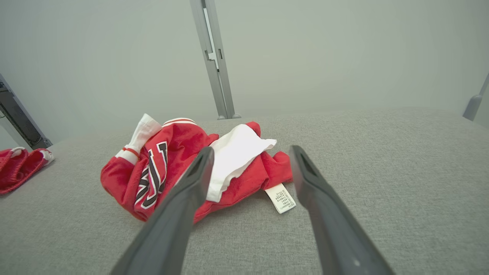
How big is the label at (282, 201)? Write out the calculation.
Real size ~ 3.1 cm
Endpoints: (273, 186), (288, 210)
Size in the image = sqrt((288 - 273)**2 + (210 - 186)**2) = 28 px
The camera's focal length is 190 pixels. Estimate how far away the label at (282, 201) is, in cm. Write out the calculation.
Distance from the camera = focal length * real size / size in the image = 190 * 3.1 / 28 = 21.0 cm
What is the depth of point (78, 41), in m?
0.70
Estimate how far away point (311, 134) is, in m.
0.34
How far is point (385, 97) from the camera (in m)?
0.69
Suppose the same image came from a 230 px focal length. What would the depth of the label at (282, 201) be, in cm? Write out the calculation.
Distance from the camera = focal length * real size / size in the image = 230 * 3.1 / 28 = 25.5 cm
